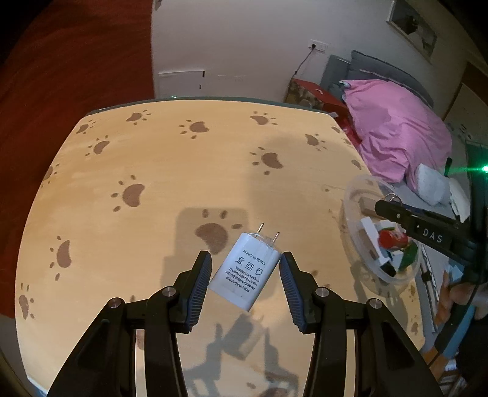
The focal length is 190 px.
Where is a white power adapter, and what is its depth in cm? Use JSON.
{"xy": [244, 271], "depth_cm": 10.7}
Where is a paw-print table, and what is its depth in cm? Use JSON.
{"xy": [171, 171], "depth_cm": 28.8}
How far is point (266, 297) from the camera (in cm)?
21.1
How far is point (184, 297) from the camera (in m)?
0.08
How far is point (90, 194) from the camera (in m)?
0.24
